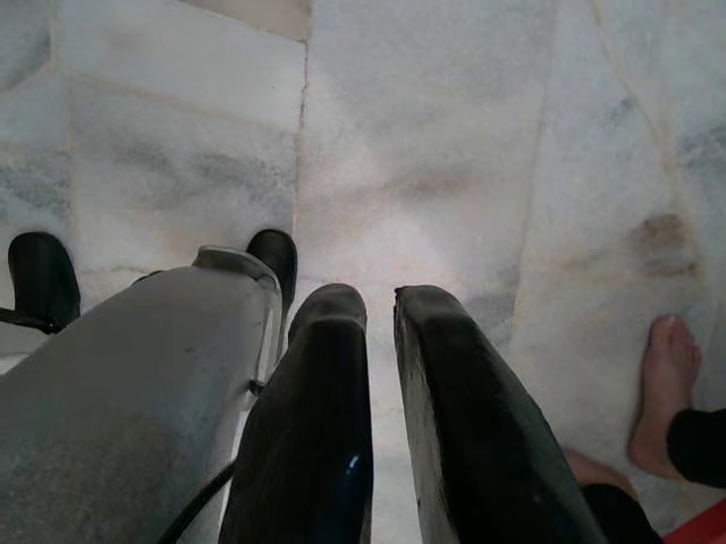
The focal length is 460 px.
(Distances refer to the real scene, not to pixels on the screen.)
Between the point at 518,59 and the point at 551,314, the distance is fourteen inches.
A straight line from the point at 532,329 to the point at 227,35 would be twenty-three inches long.
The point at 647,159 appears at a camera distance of twenty-six inches.
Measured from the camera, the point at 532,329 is twenty-seven inches away.
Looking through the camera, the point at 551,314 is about twenty-seven inches away.
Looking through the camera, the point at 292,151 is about twenty-four inches away.
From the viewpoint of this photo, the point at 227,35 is twenty-three inches away.
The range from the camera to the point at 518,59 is twenty-four inches.
